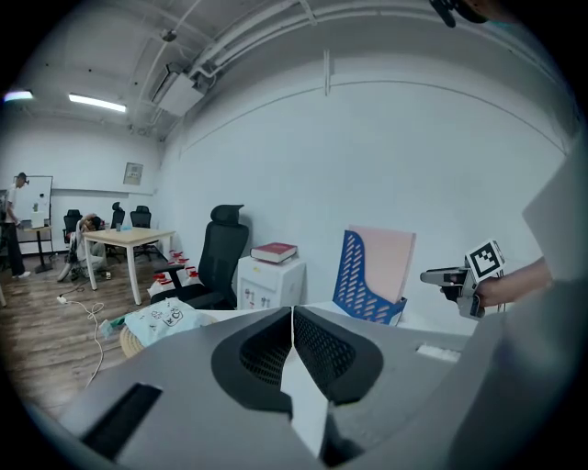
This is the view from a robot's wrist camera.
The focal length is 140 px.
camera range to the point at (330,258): 0.824 metres
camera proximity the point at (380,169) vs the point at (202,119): the point at (380,169)
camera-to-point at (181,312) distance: 0.185 metres
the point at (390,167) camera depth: 0.633 metres
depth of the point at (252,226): 1.106 metres
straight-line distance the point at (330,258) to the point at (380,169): 0.597 metres
